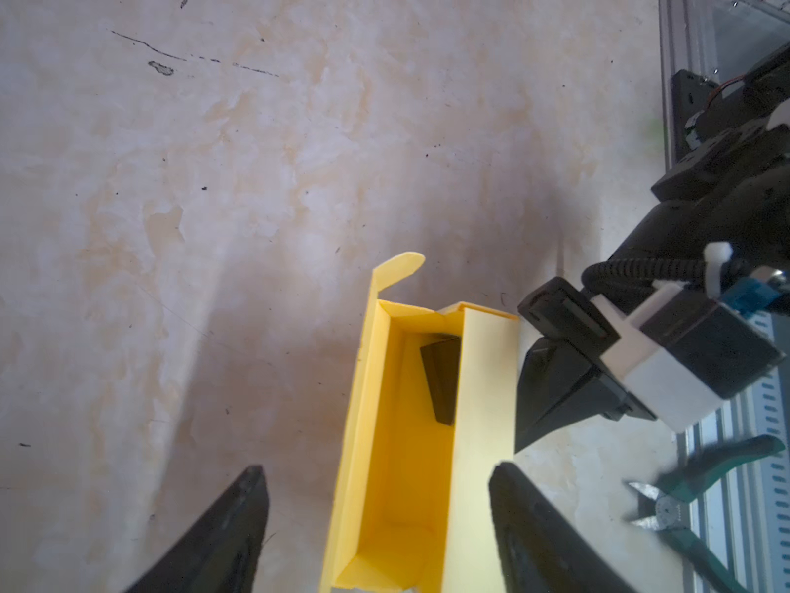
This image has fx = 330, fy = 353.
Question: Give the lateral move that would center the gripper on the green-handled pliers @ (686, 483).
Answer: 27.7 cm right

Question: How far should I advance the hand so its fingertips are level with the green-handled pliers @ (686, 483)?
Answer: 13.3 cm

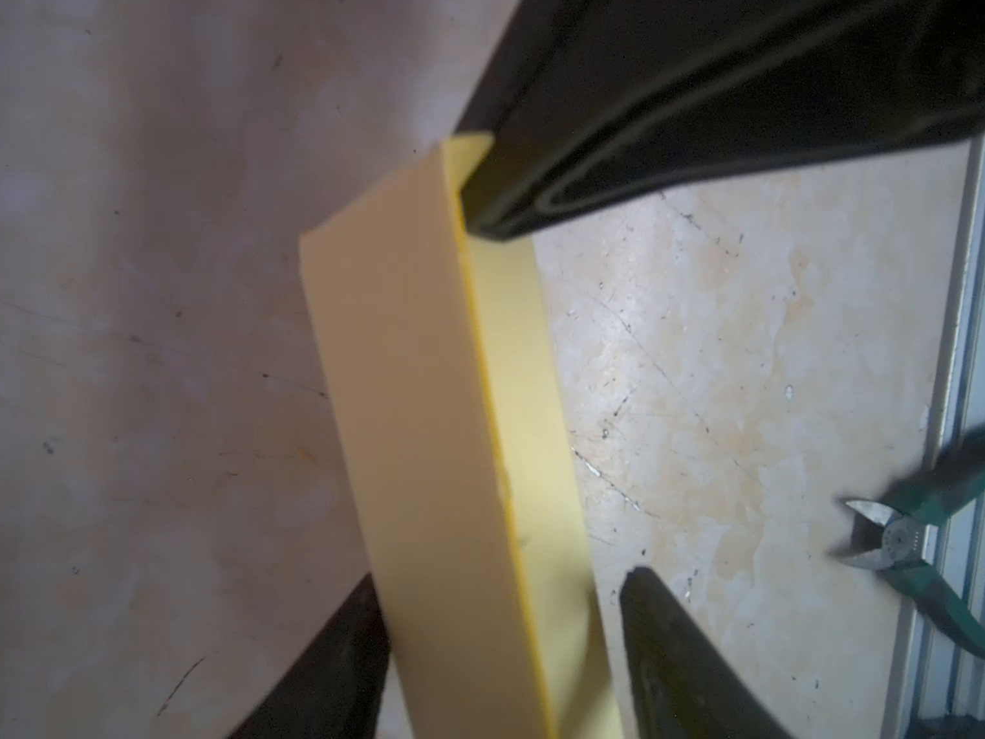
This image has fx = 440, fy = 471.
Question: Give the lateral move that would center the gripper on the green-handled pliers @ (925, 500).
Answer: 22.9 cm right

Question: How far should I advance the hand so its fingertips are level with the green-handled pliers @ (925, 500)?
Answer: 11.4 cm

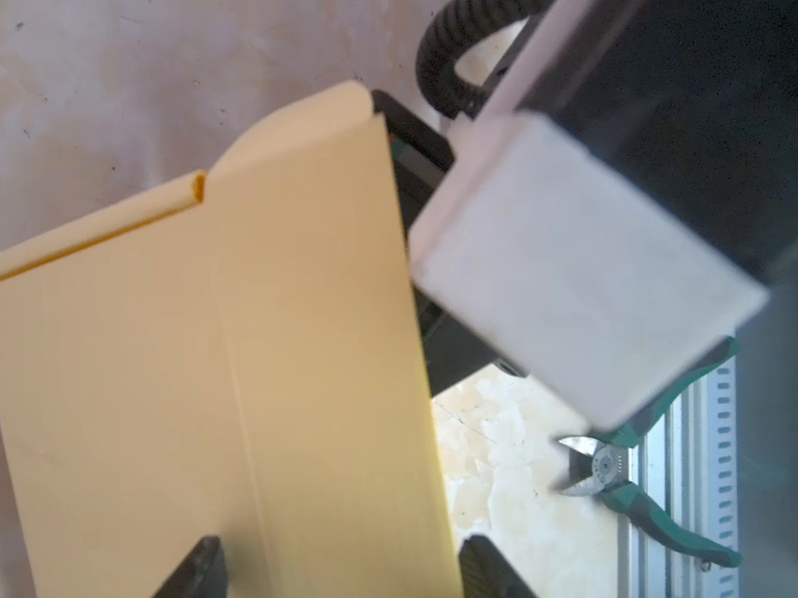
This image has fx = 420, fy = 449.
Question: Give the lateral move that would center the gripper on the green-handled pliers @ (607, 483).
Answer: 16.6 cm right

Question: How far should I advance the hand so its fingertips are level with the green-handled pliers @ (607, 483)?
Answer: 12.7 cm

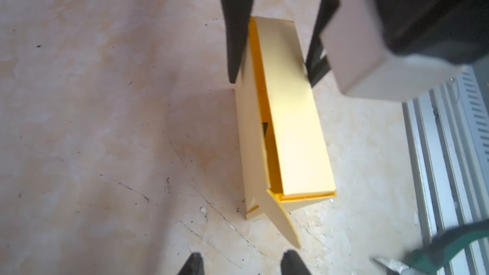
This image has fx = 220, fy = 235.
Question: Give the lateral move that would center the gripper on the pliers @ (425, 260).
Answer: 18.3 cm right

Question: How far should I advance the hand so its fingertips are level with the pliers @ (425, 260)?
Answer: 8.0 cm

